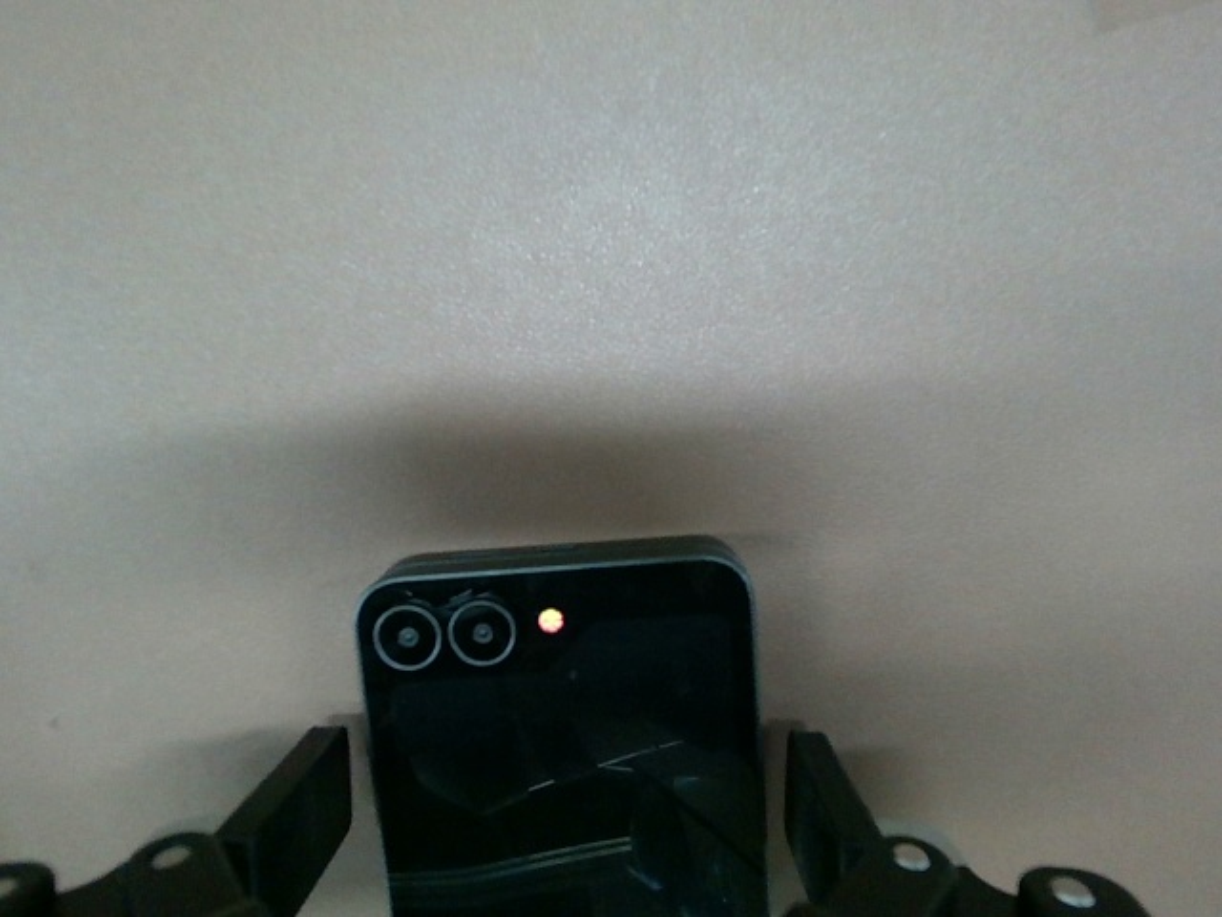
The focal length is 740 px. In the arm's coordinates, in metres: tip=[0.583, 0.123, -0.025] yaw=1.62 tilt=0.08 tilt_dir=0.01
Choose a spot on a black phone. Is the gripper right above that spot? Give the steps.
Black phone: at (562, 707)
Where the gripper would land: (570, 746)
Gap right in the picture ≈ 0.001 m
Gap up in the picture ≈ 0.025 m
Picture right, in the arm's axes = (cos(yaw), sin(yaw)) = (cos(1.62), sin(1.62)) = (-0.049, 0.999)
Picture up, in the arm's axes = (-sin(yaw), cos(yaw)) = (-0.999, -0.049)
Move = gap right × picture right + gap up × picture up = 0.001 × (-0.049, 0.999) + 0.025 × (-0.999, -0.049) = (-0.025, 0.000) m
Goal = tip + move = (0.583, 0.123) + (-0.025, 0.000) = (0.558, 0.123) m
Distance to move = √((-0.025)² + 0.000²) = 0.025 m
Lined up (within 0.02 m)? 0.025 ≥ 0.02, so no
